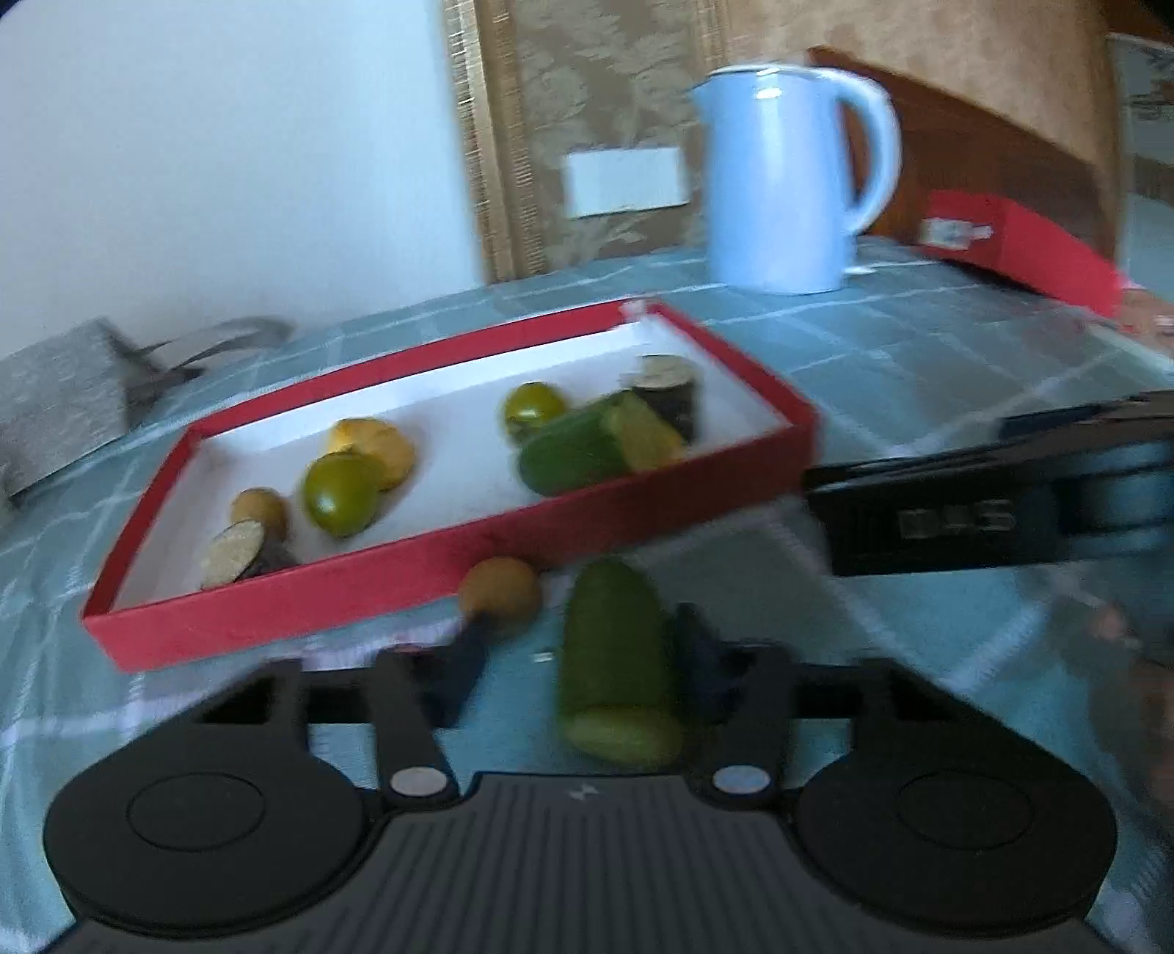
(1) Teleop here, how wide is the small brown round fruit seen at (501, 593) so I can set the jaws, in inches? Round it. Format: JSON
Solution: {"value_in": 1}
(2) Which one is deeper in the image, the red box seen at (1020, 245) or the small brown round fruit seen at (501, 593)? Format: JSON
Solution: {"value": "red box"}
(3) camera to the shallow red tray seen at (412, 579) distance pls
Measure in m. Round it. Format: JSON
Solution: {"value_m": 0.18}
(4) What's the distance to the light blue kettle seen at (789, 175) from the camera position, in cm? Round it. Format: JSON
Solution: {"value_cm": 43}
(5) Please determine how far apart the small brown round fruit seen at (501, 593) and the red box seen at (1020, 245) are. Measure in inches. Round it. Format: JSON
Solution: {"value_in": 28}
